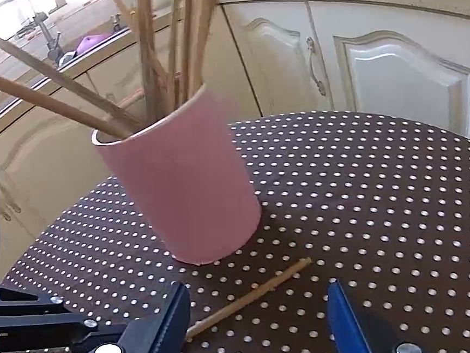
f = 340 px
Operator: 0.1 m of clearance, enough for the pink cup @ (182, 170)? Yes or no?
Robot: yes
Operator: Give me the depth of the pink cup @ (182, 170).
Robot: About 18.2 cm from the camera.
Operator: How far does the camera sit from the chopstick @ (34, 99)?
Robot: Roughly 11.1 cm from the viewpoint.
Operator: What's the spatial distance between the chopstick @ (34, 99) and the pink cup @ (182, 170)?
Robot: roughly 9.1 cm
